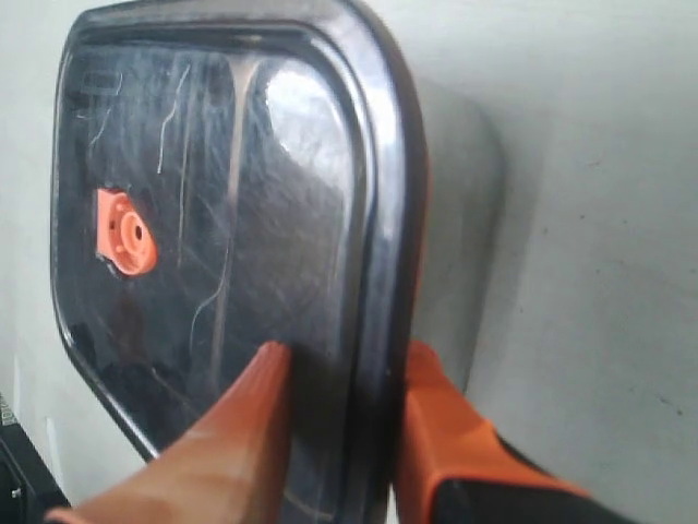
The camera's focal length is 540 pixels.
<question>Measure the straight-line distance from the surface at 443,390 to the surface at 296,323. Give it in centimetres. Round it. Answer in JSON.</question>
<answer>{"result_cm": 4}</answer>
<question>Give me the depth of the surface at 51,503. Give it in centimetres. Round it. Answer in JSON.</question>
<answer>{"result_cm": 47}</answer>
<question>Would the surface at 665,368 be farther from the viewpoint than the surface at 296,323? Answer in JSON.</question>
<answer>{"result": true}</answer>
